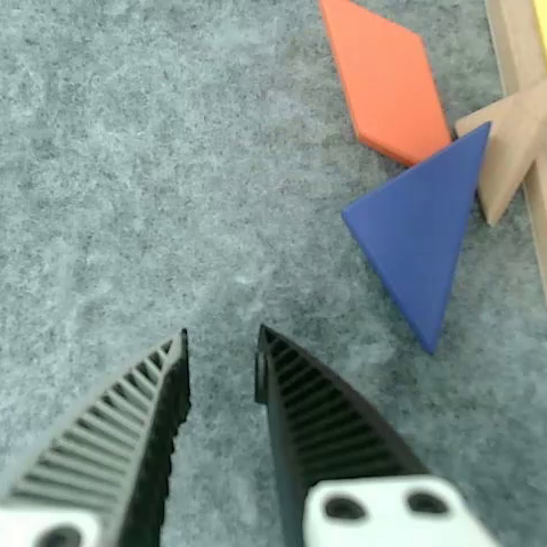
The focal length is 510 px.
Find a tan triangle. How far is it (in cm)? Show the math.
Location: (524, 116)
Endpoints: (477, 111), (539, 147)
Span in pixels = √((539 - 477)² + (147 - 111)²) = 72 px
Actual span ≈ 2.1 cm
Distance = focal length × actual span / span in pixels = 510 × 2.1 / 72 = 14.9 cm
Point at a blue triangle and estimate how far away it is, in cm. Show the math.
Location: (407, 225)
Endpoints: (345, 209), (462, 238)
Span in pixels = √((462 - 345)² + (238 - 209)²) = 121 px
Actual span ≈ 3.3 cm
Distance = focal length × actual span / span in pixels = 510 × 3.3 / 121 = 13.9 cm
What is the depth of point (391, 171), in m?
0.161
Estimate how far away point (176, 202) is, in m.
0.162
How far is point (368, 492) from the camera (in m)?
0.074
